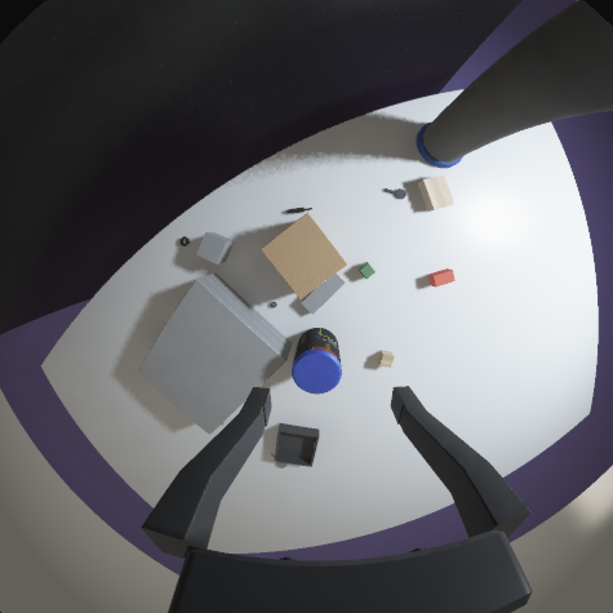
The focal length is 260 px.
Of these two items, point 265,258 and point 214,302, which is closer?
point 214,302

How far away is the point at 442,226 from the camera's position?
41.3cm

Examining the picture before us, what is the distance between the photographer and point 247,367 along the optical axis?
41.2 cm

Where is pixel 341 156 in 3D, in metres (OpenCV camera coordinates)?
(0.057, -0.256, 0.399)

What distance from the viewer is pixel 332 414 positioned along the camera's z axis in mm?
513

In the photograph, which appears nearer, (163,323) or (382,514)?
(163,323)

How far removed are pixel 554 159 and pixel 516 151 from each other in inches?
5.16

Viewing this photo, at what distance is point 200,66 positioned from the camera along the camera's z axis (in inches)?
10.44

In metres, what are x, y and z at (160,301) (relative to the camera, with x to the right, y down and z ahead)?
(-0.294, -0.015, 0.478)

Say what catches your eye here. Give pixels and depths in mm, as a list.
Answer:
- block (321, 293): 439 mm
- box (303, 256): 364 mm
- can (316, 361): 367 mm
- plug (298, 209): 417 mm
- cube (214, 248): 407 mm

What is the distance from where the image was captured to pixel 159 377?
0.430 meters

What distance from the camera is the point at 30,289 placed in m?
0.456

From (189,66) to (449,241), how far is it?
1.717ft

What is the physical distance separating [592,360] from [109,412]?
57.20 inches

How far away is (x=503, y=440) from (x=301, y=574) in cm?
78.5

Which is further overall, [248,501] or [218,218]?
[248,501]

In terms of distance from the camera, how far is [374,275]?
443 millimetres

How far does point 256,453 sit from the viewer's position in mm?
553
